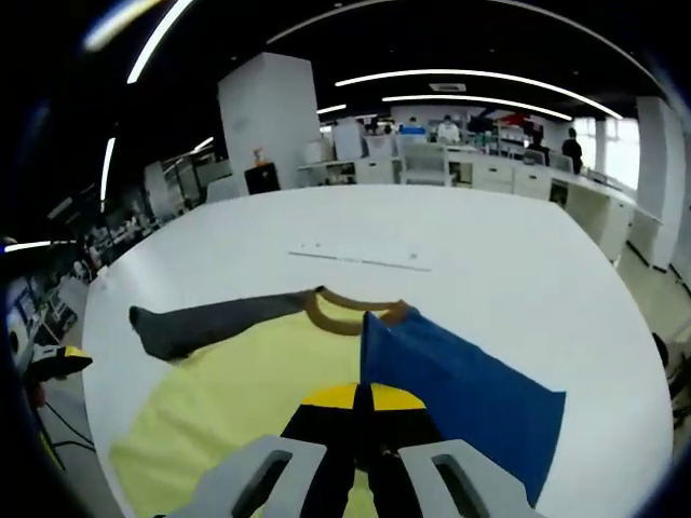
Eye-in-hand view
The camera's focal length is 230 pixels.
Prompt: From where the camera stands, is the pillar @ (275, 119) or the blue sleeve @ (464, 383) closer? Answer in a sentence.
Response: Depth-wise, of the pillar @ (275, 119) and the blue sleeve @ (464, 383), the nearer is the blue sleeve.

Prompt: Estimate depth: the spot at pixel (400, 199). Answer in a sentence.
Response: From the lens, the spot at pixel (400, 199) is about 0.660 metres away.

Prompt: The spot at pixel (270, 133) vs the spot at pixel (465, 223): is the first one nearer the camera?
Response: No

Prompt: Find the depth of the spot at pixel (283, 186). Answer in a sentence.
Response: The distance from the camera to the spot at pixel (283, 186) comes out to 2.608 metres.

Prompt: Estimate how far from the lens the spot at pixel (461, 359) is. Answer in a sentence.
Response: The z-distance from the camera to the spot at pixel (461, 359) is 0.204 metres.

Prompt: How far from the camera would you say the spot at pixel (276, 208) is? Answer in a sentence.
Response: The estimated depth of the spot at pixel (276, 208) from the camera is 0.781 metres.

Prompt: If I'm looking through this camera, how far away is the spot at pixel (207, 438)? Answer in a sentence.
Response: The spot at pixel (207, 438) appears at a camera distance of 0.151 metres.

